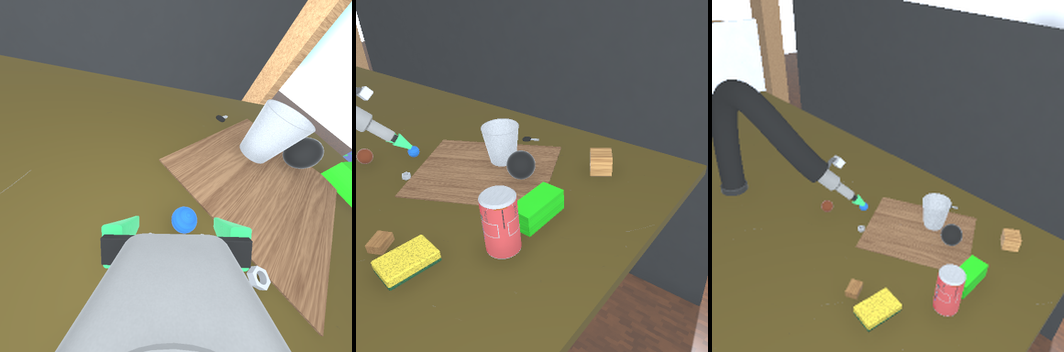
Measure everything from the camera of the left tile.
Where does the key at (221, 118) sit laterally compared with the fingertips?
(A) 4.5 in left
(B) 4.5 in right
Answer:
(B)
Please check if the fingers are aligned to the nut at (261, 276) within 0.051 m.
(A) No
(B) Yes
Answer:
(A)
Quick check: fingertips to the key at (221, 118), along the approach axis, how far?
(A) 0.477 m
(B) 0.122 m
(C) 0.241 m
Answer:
(C)
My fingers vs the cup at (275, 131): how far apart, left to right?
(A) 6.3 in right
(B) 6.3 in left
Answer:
(A)
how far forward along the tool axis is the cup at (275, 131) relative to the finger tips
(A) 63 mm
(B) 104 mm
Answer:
(B)
